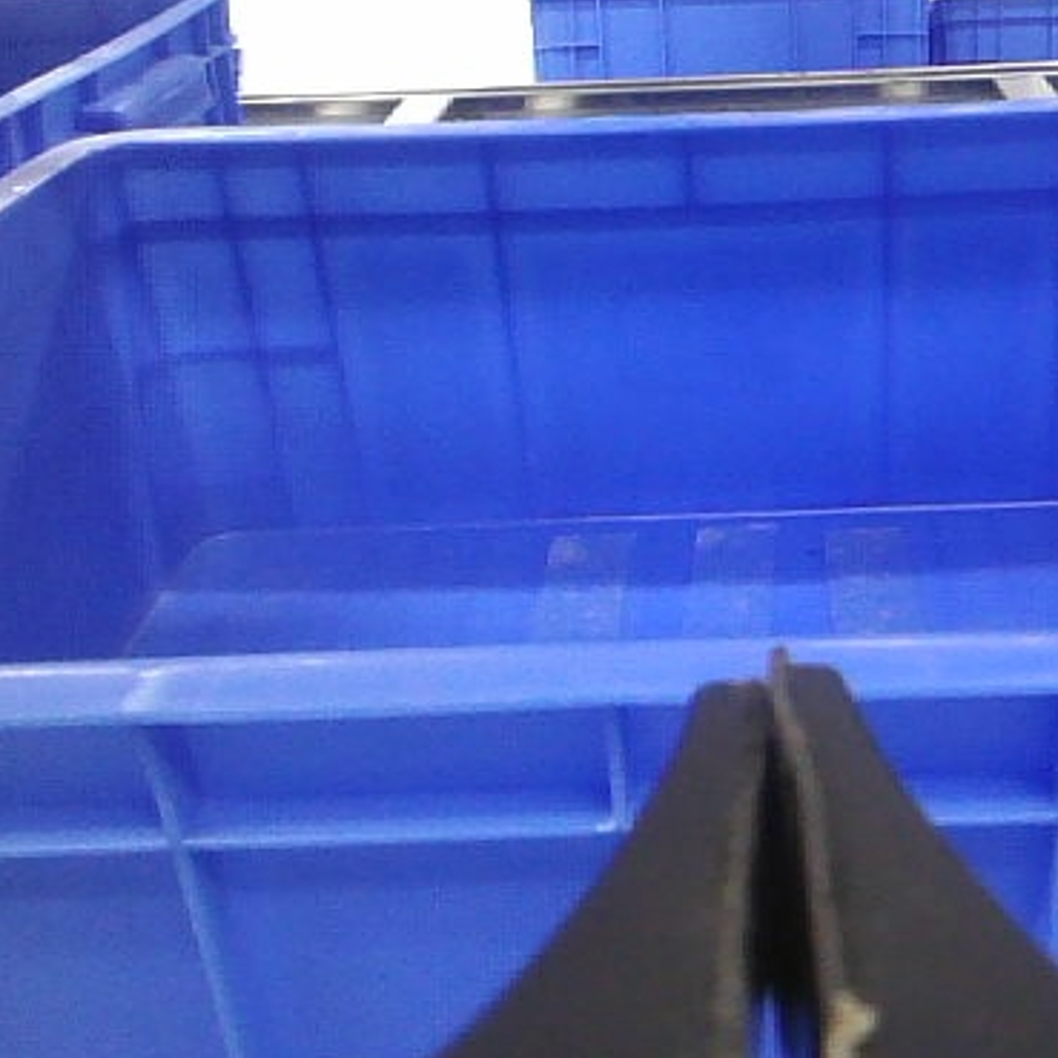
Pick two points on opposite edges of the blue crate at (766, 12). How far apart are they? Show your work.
True span ≈ 42.5 cm
Edges: (536, 25), (928, 10)
Span in pixels = √((928 - 536)² + (25 - 10)²) = 392 px
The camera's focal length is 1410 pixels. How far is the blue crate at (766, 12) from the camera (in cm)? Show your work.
Distance from the camera = focal length · true span / span in pixels = 1410 · 42.5 / 392 = 152.9 cm
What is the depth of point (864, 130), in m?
0.486
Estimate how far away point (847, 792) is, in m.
0.091
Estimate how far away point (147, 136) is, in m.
0.495
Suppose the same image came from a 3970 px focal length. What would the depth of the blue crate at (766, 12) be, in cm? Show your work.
Distance from the camera = focal length · true span / span in pixels = 3970 · 42.5 / 392 = 430.4 cm
